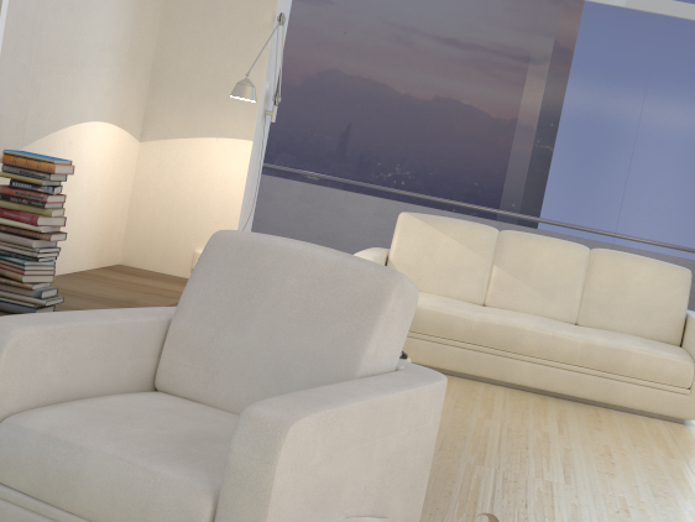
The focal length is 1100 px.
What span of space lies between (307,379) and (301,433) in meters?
0.57

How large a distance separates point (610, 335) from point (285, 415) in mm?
4300

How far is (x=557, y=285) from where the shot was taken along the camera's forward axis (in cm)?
664

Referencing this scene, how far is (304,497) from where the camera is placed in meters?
2.37

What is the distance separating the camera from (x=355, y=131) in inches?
574

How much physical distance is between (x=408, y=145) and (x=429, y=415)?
12.3m

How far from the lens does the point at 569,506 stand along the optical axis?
401 cm

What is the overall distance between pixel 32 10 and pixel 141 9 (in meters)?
1.36

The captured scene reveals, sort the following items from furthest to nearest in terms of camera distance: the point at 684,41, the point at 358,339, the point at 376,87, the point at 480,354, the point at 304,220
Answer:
the point at 376,87, the point at 304,220, the point at 684,41, the point at 480,354, the point at 358,339

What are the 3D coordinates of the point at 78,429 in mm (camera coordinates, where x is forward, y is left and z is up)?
(2572, 617, -390)

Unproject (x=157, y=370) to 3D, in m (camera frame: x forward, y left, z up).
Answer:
(3.09, 0.53, -0.31)

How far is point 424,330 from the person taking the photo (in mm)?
6206

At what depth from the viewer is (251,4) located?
22.4 ft

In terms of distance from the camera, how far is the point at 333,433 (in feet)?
7.94

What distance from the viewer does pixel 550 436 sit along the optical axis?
5137mm

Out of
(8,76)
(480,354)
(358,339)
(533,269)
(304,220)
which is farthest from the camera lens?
(304,220)

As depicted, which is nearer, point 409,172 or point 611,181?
point 611,181

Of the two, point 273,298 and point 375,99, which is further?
point 375,99

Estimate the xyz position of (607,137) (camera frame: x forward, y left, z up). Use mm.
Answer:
(9053, -2173, 1029)

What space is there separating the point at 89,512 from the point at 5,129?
126 inches

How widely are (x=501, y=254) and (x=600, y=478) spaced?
2.43 meters

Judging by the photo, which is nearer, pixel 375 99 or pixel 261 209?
pixel 261 209

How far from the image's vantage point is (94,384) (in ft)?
9.56
